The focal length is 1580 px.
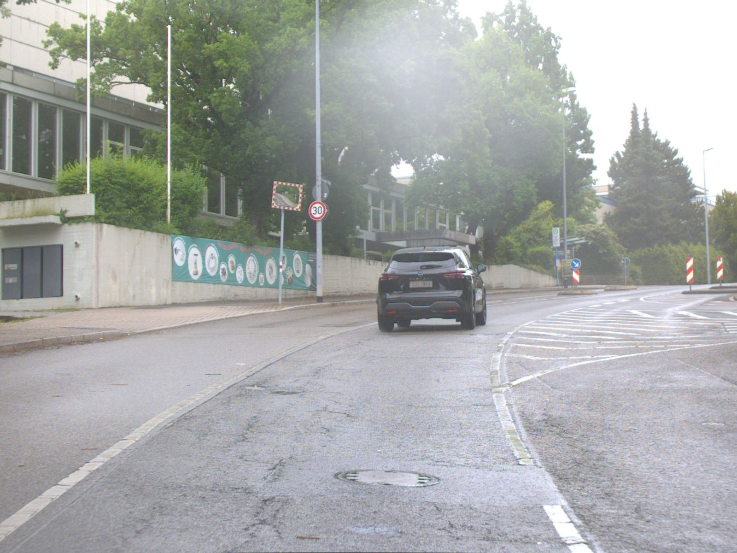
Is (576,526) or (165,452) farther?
(165,452)

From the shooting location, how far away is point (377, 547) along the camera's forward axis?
8386mm

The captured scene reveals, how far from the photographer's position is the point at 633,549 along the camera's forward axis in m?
8.72

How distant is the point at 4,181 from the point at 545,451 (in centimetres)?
3710

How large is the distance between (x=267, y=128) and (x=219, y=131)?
3.19m

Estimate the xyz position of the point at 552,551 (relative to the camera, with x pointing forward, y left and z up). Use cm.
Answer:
(870, -101, -150)

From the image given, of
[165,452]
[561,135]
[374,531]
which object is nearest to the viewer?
[374,531]

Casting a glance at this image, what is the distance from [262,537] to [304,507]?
41.6 inches

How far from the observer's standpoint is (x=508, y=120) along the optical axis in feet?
254

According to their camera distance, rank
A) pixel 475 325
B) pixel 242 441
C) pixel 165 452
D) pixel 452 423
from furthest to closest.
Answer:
1. pixel 475 325
2. pixel 452 423
3. pixel 242 441
4. pixel 165 452

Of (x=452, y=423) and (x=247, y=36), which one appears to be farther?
(x=247, y=36)

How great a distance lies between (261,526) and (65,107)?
5236 cm

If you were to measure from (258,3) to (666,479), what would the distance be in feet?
145

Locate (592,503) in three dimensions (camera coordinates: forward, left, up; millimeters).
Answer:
(10197, -1443, -1450)

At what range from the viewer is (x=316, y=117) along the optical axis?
54758mm

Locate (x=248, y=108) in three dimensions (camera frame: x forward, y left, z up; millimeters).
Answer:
(52777, 4036, 5603)

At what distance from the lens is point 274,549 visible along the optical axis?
27.6 ft

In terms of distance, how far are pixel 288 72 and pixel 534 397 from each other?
37.8 m

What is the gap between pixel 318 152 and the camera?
5551 centimetres

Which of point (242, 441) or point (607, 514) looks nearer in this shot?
point (607, 514)

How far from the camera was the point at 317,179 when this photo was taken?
56.8 m

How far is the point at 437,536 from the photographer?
29.7 ft

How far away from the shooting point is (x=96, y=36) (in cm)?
5637
